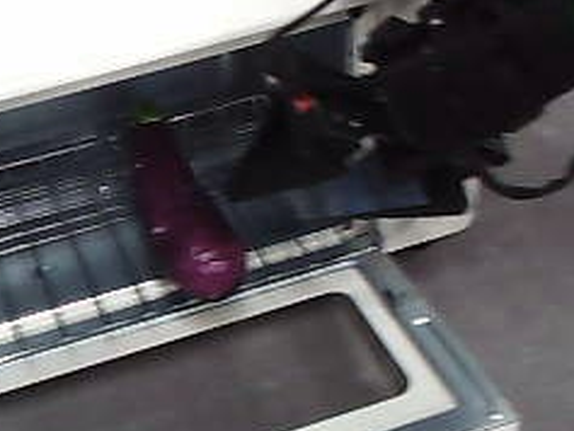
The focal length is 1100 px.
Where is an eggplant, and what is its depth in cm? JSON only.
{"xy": [185, 214], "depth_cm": 56.9}
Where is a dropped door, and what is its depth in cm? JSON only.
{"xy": [180, 429], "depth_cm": 61.9}
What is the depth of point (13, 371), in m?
0.608
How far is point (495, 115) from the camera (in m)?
0.458
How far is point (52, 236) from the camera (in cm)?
69.6
